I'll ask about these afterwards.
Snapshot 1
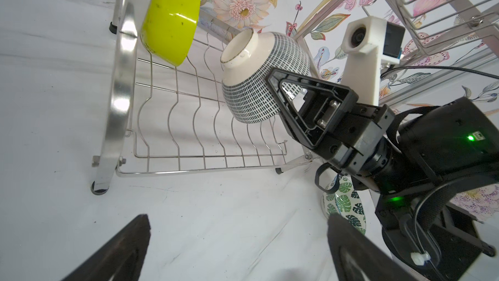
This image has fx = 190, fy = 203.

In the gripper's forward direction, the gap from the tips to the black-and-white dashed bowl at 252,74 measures 12.5 cm.
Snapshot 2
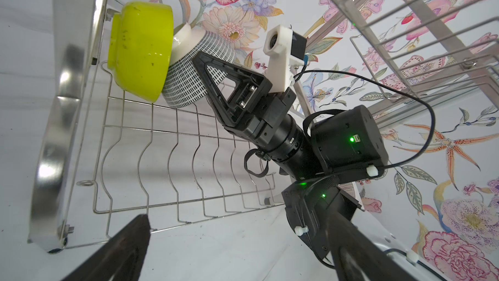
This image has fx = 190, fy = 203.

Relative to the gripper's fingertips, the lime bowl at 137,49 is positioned 9.8 cm to the left, 6.5 cm up and 13.3 cm forward.
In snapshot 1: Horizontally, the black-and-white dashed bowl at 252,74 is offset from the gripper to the right.
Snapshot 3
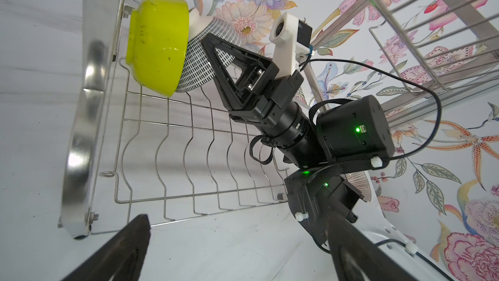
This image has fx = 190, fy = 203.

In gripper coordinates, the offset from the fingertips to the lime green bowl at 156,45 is 8.2 cm to the left, 6.7 cm up and 13.9 cm forward.
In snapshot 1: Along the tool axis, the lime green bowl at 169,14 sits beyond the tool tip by 16.5 cm.
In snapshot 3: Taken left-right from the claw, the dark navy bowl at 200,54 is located 3.9 cm to the left.
